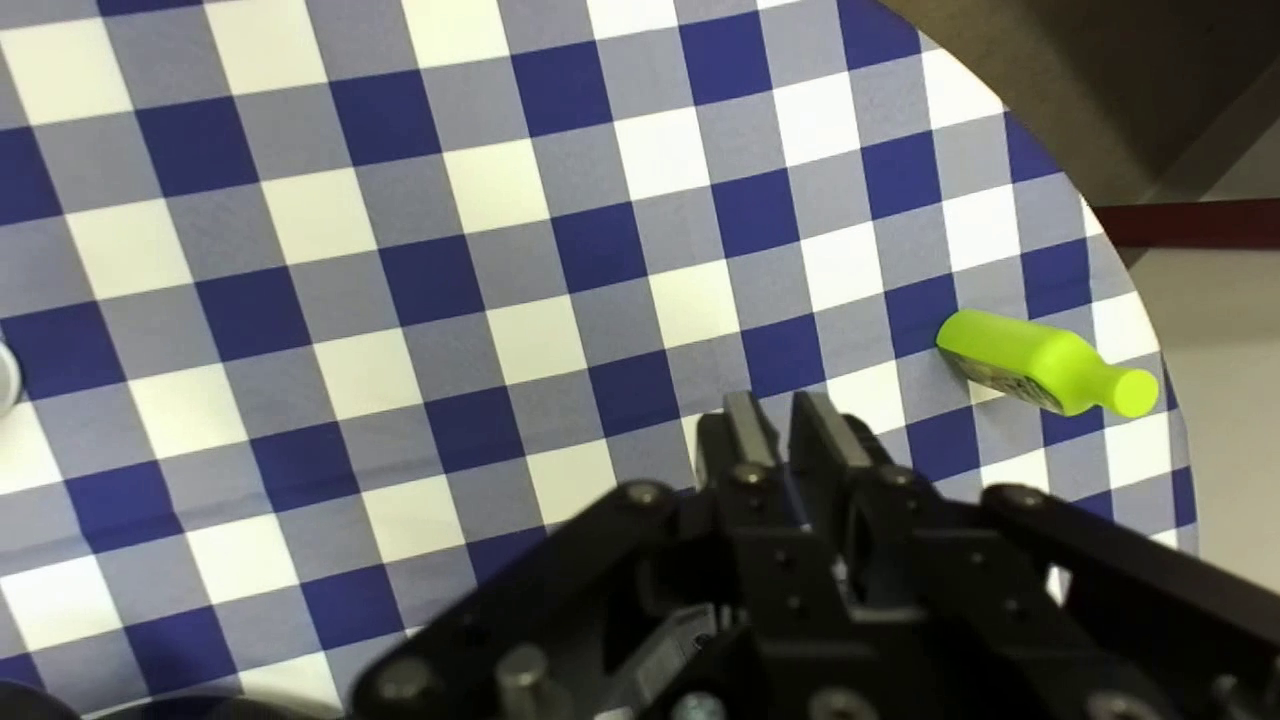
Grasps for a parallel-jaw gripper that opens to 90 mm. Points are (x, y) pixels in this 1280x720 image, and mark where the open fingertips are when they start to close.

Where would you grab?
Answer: [[1045, 414], [1115, 329]]

